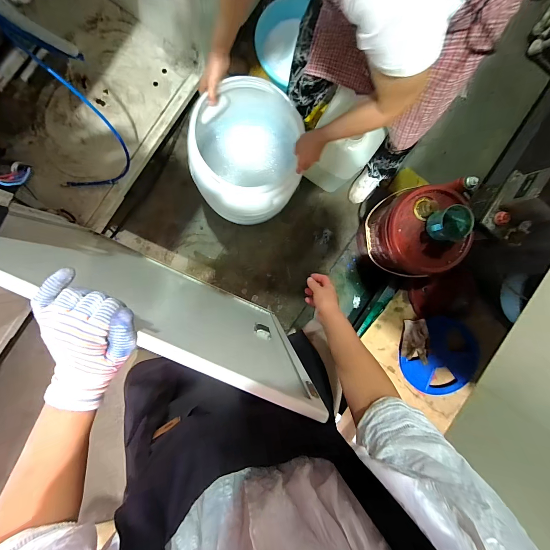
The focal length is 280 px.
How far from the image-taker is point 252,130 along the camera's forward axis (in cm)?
115.9

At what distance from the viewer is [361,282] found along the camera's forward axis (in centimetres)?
127.3

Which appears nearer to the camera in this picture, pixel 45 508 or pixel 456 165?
pixel 45 508

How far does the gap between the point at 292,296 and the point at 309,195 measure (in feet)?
1.50

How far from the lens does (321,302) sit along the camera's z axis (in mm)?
607

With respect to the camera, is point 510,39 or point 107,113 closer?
point 107,113

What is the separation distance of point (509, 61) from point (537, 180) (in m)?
0.97

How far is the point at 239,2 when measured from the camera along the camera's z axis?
61.5 cm

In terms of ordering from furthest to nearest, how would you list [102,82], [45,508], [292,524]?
1. [102,82]
2. [45,508]
3. [292,524]

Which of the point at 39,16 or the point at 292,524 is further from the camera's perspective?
the point at 39,16

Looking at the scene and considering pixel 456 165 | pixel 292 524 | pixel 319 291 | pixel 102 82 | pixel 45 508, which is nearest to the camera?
pixel 292 524

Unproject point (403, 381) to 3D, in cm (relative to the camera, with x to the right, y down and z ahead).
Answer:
(50.5, 41.7, 109.7)

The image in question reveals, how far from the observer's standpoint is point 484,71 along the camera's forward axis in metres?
1.42

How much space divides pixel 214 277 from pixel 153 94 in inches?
28.43

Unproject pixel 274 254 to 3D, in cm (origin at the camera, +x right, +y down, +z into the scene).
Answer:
(-0.3, -8.8, 122.5)

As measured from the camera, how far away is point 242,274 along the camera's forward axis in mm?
1214

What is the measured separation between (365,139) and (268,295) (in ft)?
2.29

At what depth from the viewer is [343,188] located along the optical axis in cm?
124.4

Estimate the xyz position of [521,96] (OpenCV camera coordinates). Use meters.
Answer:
(1.078, -0.780, 1.221)

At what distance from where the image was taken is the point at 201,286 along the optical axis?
3.514ft

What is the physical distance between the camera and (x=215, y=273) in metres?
1.22

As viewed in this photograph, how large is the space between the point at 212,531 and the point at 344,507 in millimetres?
111

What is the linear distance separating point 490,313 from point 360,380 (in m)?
0.90
